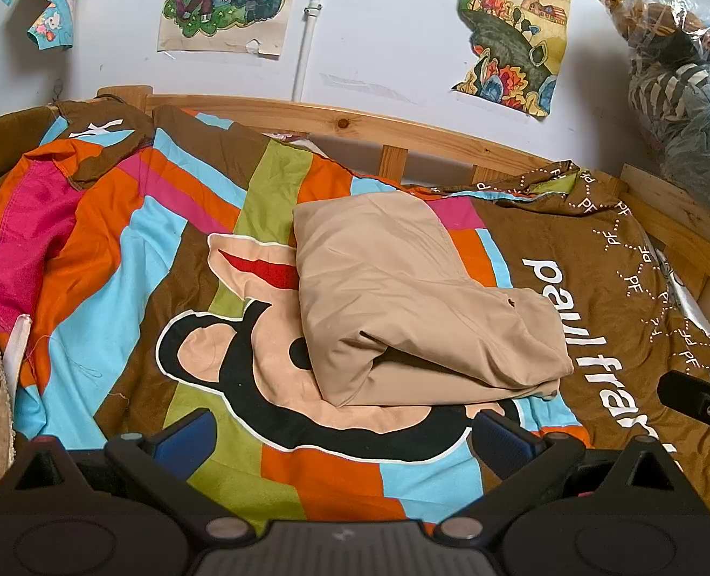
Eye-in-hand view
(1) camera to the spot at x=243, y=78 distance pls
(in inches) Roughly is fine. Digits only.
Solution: 27
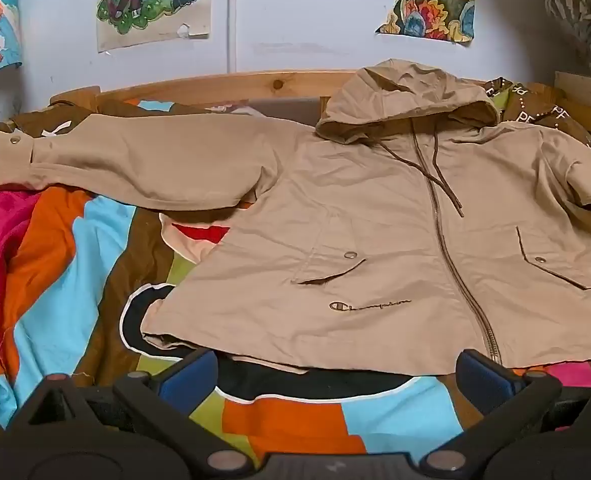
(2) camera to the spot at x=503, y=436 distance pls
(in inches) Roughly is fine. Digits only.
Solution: 2
